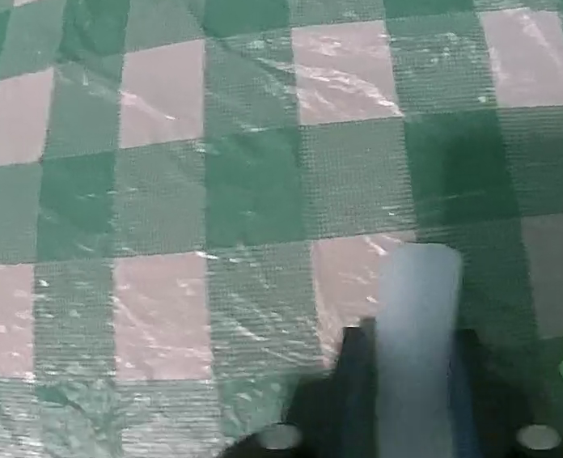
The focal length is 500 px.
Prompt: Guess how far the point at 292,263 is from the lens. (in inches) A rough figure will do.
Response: Roughly 5 inches from the viewpoint.

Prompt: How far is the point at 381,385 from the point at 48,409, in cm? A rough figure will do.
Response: They're about 10 centimetres apart.

